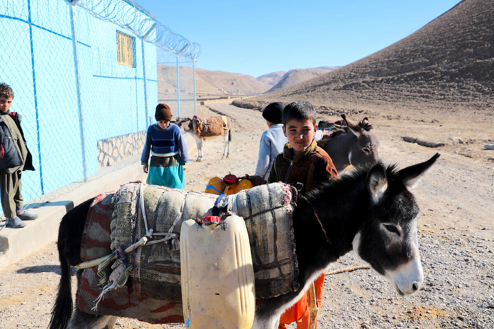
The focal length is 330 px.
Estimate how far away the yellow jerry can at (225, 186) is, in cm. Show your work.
Endpoints: (204, 190), (252, 182)
Actual span ≈ 38.5 cm
Apparent span = √((252 − 204)² + (190 − 182)²) = 49 px
Depth = focal length × actual span ÷ apparent span = 330 × 38.5 ÷ 49 = 259.3 cm
